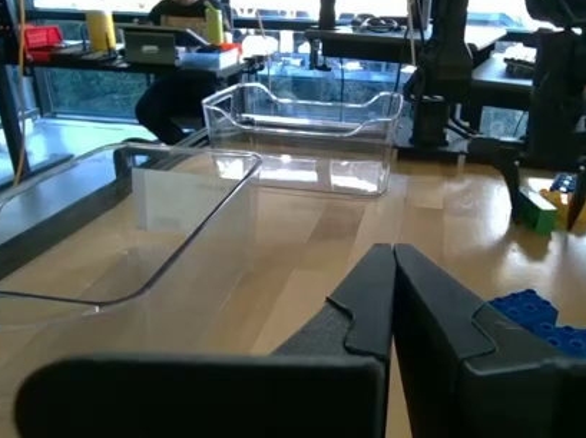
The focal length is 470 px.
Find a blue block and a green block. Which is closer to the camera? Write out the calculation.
Blue block: at (527, 309), depth ~ 36.3 cm
Green block: at (538, 211), depth ~ 53.3 cm
Depths: 36.3 < 53.3
Closer: blue block
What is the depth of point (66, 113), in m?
3.760
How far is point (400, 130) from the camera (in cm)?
79.7
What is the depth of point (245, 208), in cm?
40.3
